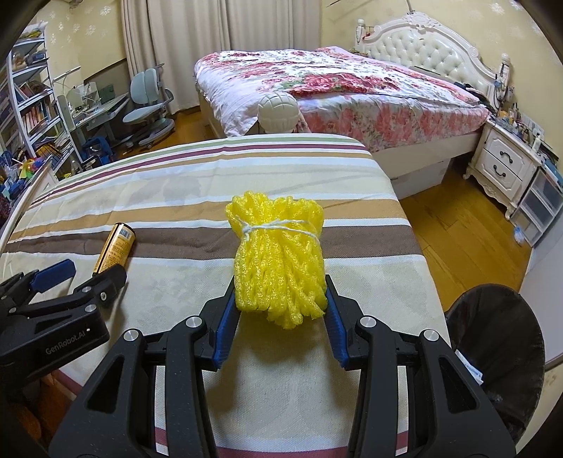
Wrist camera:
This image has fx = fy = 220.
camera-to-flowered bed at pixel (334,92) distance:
19.7 in
